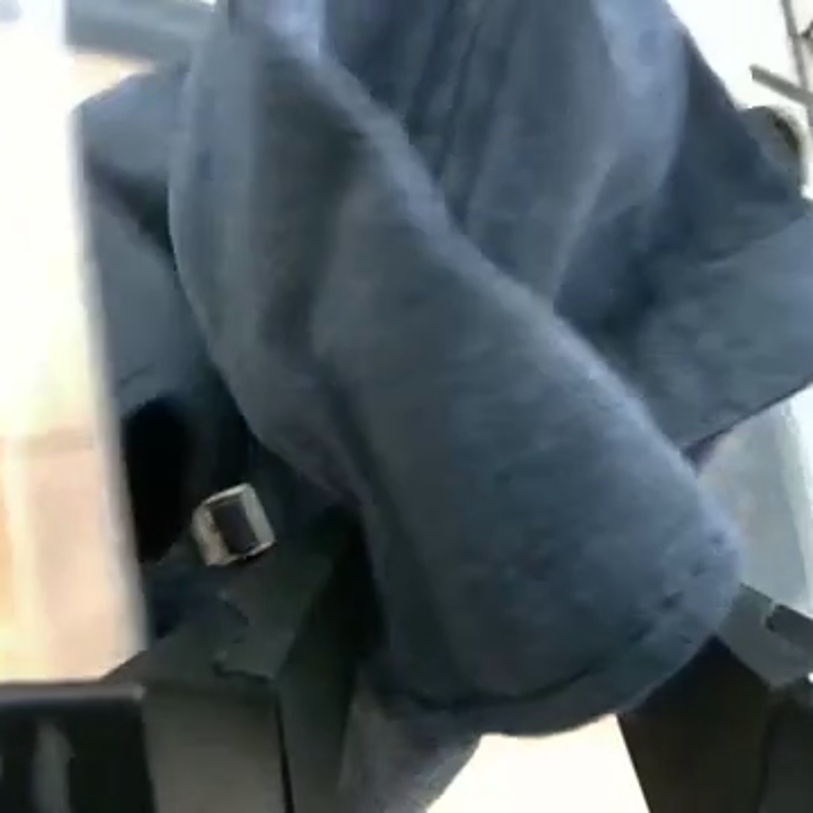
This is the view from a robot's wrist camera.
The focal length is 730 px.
Prompt: how far is the hat near <455, 339> away from the gripper tips
Measure in inches.
Response: ~1.7 inches

